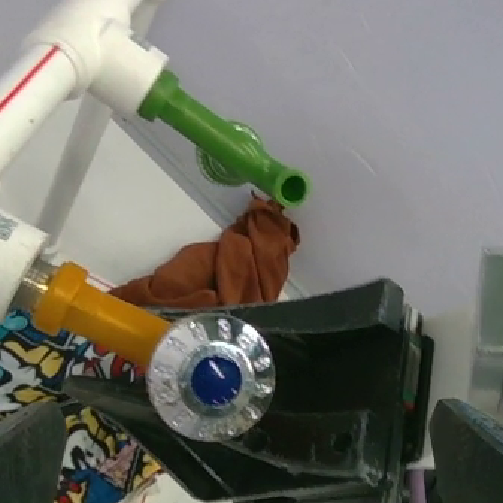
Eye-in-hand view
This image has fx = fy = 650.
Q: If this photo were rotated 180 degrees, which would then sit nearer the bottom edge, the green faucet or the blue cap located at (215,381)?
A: The green faucet
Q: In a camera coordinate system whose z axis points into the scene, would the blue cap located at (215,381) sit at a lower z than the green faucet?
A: Yes
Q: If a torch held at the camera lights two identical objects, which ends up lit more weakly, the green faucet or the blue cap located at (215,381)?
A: The green faucet
